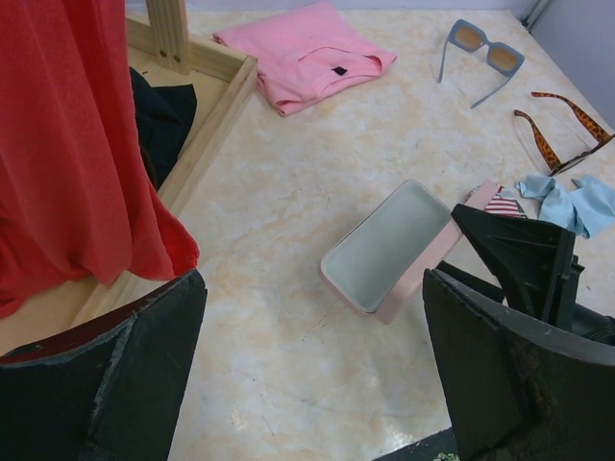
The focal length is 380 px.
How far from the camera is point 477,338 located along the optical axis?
0.100 meters

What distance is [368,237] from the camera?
1.137 ft

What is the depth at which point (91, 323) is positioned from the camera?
0.307 feet

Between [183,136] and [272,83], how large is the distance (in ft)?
0.540

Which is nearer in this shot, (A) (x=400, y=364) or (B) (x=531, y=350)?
(B) (x=531, y=350)

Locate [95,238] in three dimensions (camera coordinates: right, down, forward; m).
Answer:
(-0.133, 0.005, 0.229)

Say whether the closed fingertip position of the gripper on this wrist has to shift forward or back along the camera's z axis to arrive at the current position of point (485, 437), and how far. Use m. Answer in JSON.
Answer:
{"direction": "back", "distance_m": 0.054}

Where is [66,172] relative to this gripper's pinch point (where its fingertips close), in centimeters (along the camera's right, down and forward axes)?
(-12.0, -4.8, 3.1)

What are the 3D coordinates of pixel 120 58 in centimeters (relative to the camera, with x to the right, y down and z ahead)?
(-6.6, -6.0, 12.8)

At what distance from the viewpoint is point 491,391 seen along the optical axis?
9.1cm

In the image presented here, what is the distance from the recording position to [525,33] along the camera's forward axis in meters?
0.803

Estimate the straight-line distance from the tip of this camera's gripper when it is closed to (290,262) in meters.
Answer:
0.291

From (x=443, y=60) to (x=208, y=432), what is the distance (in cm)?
70.6

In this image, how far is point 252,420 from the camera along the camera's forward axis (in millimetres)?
352

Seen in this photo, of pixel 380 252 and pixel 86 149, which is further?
pixel 380 252

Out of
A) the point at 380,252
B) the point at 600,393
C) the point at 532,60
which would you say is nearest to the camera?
the point at 600,393

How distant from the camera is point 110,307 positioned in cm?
34.2

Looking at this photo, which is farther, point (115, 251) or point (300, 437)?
point (300, 437)

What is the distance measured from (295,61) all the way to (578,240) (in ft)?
1.625

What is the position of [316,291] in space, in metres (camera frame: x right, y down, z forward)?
(0.005, 0.068, 0.427)

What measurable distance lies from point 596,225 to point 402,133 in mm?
320

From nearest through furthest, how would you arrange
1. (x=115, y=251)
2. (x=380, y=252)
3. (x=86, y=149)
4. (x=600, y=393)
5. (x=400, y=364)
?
(x=600, y=393), (x=86, y=149), (x=115, y=251), (x=380, y=252), (x=400, y=364)

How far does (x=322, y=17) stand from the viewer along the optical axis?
644mm

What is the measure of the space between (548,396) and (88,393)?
89mm

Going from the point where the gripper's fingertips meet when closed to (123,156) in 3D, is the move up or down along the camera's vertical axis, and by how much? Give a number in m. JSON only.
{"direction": "up", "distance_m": 0.053}

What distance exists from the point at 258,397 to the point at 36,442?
1.062ft

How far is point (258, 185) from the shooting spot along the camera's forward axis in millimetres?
482
